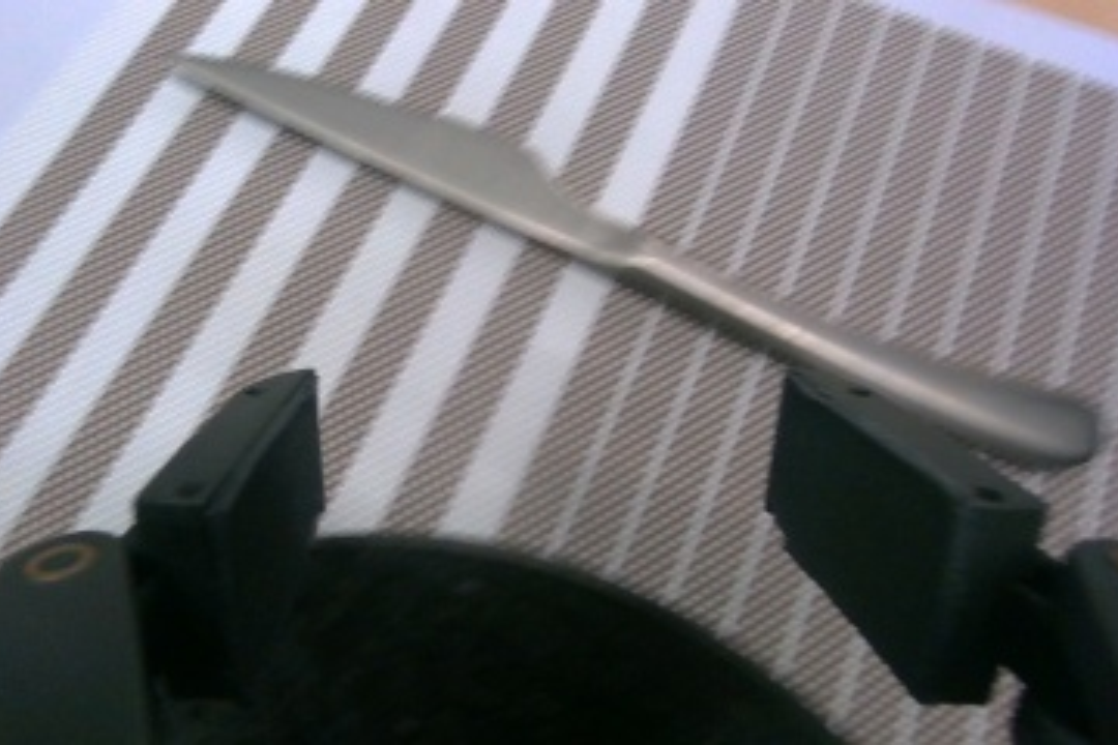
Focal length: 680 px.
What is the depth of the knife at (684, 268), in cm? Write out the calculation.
True size ≈ 22.3 cm
Edges: (224, 59), (1089, 452)
Apparent size = √((1089 − 224)² + (452 − 59)²) = 950 px
Distance from the camera = focal length × true size / apparent size = 680 × 22.3 / 950 = 16.0 cm
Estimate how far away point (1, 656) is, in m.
0.053
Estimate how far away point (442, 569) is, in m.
0.116
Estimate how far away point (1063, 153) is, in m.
0.171
